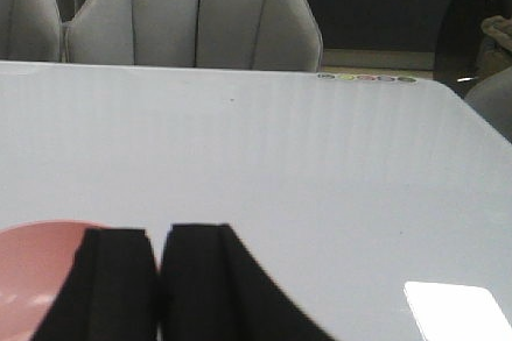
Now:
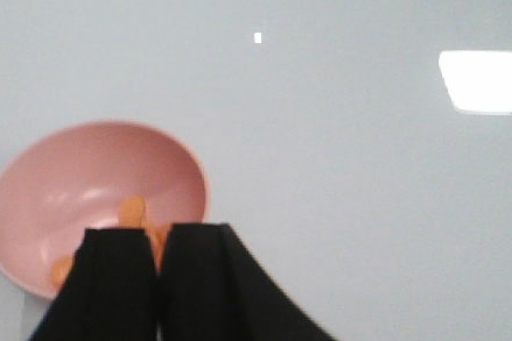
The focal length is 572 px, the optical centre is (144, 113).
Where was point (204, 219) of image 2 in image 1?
hidden
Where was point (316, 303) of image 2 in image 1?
out of view
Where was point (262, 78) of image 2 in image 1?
[223, 209]
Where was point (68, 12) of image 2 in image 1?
[38, 146]
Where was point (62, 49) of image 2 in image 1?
[28, 175]
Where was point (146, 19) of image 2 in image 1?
[113, 155]
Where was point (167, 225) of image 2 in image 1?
hidden
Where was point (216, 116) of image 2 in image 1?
hidden
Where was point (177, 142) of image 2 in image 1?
hidden
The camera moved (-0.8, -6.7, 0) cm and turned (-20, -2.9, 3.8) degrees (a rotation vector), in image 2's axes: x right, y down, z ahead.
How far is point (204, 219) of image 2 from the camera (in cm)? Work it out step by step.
Match in image 1: hidden, so can't triangulate
Estimated depth ≈ 34.3 cm
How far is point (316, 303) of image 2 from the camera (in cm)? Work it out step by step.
Match in image 1: out of view, so can't triangulate
Estimated depth ≈ 34.2 cm
